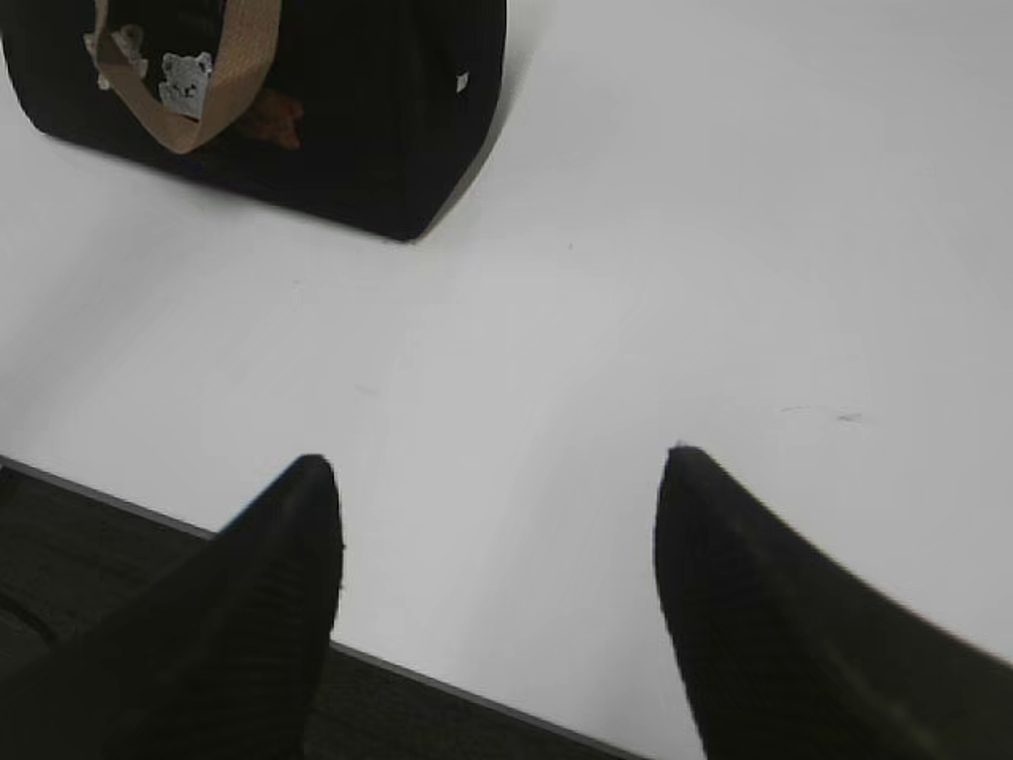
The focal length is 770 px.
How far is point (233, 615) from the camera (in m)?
0.076
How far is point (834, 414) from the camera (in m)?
0.388
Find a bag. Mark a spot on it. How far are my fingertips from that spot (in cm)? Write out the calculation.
Where the fingertips would meet: pixel (502, 514), depth ≈ 12.1 cm
Bag: pixel (345, 111), depth ≈ 38.9 cm
Forward = object depth - fingertip depth = 38.9 - 12.1 = 26.8 cm
Right of the fingertips ≈ -8.1 cm
Down from the fingertips ≈ -14.5 cm
Distance = sqrt(forward^2 + right^2 + down^2) = sqrt(26.8^2 + (-8.1)^2 + (-14.5)^2) = 31.5 cm
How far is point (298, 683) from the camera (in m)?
0.099
